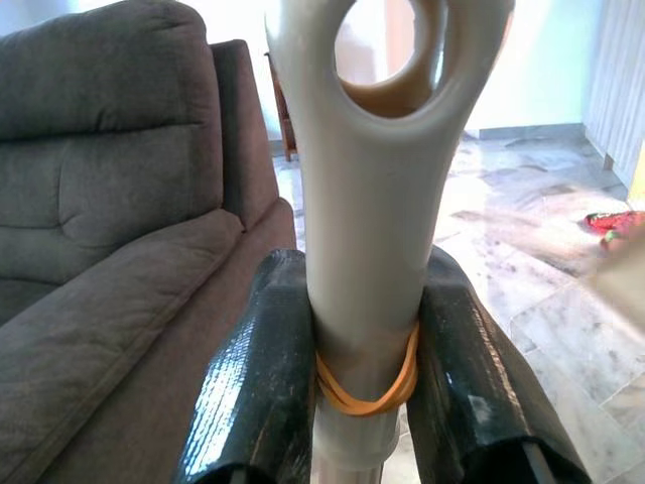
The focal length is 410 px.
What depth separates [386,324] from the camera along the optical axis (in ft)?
0.220

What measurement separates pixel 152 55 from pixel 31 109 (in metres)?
0.301

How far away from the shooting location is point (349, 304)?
0.065m

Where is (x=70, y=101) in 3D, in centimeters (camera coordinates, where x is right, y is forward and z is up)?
(-52.1, 83.1, 28.0)

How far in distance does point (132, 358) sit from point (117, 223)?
0.366 meters

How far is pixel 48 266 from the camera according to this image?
2.970 feet

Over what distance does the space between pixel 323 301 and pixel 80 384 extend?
1.815ft

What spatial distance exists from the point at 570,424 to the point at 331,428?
107.5 cm

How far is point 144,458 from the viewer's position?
596mm

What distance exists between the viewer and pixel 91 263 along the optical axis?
2.844ft

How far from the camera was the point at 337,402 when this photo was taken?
7.5 cm

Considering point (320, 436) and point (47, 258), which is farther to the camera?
point (47, 258)

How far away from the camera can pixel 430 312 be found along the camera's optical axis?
71 millimetres

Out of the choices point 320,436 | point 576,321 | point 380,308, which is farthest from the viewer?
point 576,321

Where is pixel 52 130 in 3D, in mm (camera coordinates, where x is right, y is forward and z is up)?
(-582, 870, 232)

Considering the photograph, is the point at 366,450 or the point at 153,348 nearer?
the point at 366,450

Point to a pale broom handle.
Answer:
(367, 192)

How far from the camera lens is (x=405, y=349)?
2.89 inches
